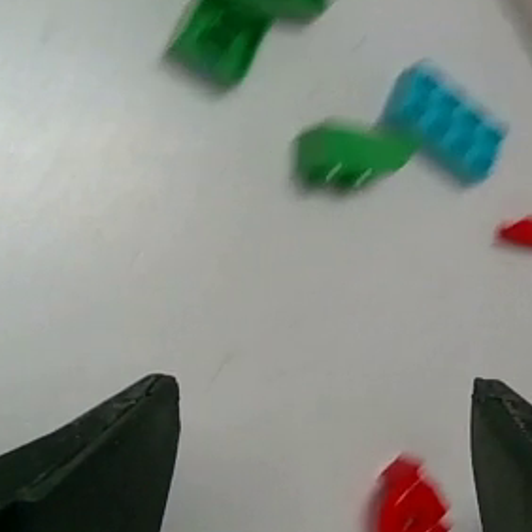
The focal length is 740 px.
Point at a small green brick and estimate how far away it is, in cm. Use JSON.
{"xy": [217, 40], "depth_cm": 31.4}
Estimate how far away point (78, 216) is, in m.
0.303
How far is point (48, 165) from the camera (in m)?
0.297
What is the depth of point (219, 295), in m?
0.334
